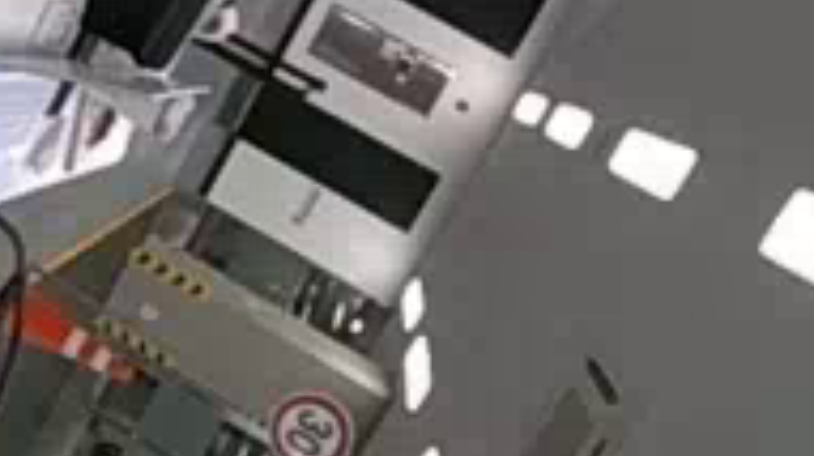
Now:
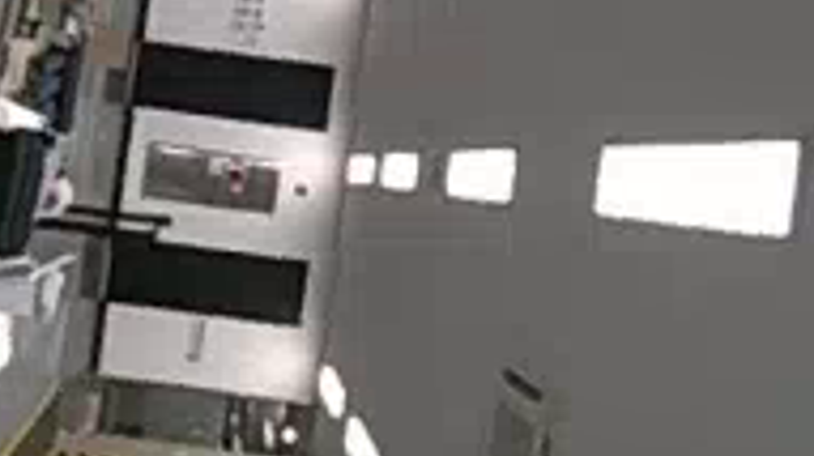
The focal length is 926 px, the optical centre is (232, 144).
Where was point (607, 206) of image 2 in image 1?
[774, 249]
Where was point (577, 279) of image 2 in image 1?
[706, 306]
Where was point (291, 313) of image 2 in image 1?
[405, 217]
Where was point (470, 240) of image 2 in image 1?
[612, 220]
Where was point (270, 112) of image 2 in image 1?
[463, 18]
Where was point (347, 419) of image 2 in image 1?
[416, 336]
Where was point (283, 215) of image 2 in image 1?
[436, 122]
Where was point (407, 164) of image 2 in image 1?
[579, 121]
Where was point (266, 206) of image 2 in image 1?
[422, 107]
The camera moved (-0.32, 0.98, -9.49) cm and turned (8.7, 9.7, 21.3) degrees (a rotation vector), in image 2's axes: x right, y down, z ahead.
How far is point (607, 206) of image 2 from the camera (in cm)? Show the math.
Same point in image 1: (774, 249)
Lens distortion: small
Corrected for the turn = (774, 249) rotated by (-8.7, -9.7, -21.3) degrees = (614, 212)
Parallax in x = 614 − 607 = 7 px, too small to triangulate
Depth ≈ 357.9 cm
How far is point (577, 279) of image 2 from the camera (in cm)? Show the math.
Same point in image 1: (706, 306)
Lens distortion: small
Corrected for the turn = (706, 306) rotated by (-8.7, -9.7, -21.3) degrees = (583, 286)
Parallax in y = 286 − 279 = 7 px, too small to triangulate
Depth ≈ 374.8 cm
